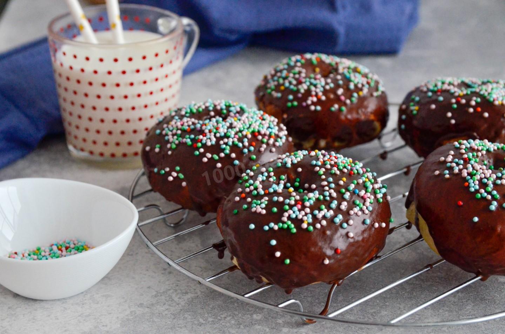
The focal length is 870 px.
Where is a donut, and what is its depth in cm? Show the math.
Position in the image: (304, 218)
Edge pixels: (221, 233), (388, 205)
Apparent size = √((388 - 221)² + (233 - 205)²) = 169 px
True size ≈ 8.3 cm
Distance = focal length × true size / apparent size = 870 × 8.3 / 169 = 42.7 cm
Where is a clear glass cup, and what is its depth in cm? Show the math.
Position in the image: (119, 80)
Edge pixels: (78, 158), (154, 7)
Apparent size = √((154 - 78)² + (158 - 7)²) = 169 px
True size ≈ 10.7 cm
Distance = focal length × true size / apparent size = 870 × 10.7 / 169 = 55.1 cm
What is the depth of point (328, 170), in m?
0.449
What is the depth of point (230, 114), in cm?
51.0
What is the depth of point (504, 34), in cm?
78.4
